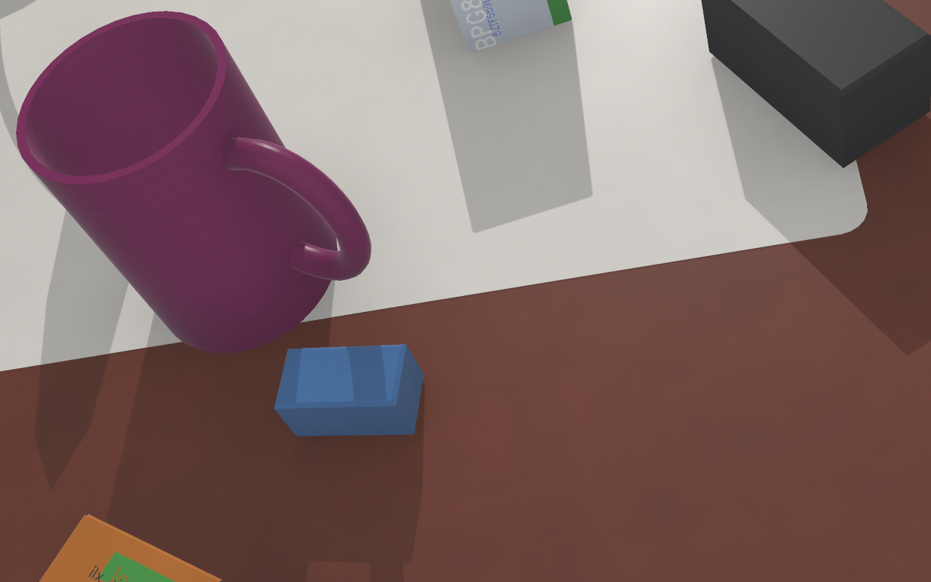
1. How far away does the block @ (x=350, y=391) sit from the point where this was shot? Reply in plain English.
Somewhere near 385 millimeters.
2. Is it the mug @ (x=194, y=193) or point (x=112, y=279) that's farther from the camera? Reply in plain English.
It would be point (x=112, y=279).
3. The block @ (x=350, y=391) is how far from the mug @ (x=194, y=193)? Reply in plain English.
Roughly 77 millimeters.
